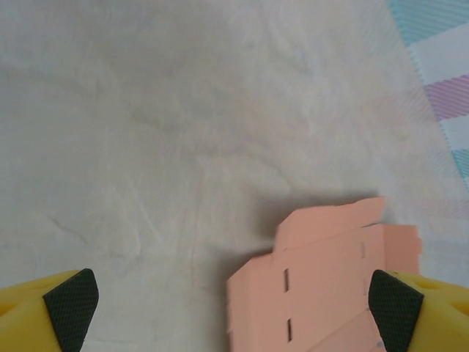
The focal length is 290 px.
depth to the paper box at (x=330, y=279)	12.0 in
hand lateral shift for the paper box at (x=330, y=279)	Right 4.2 in
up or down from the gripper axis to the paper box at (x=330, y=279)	Down
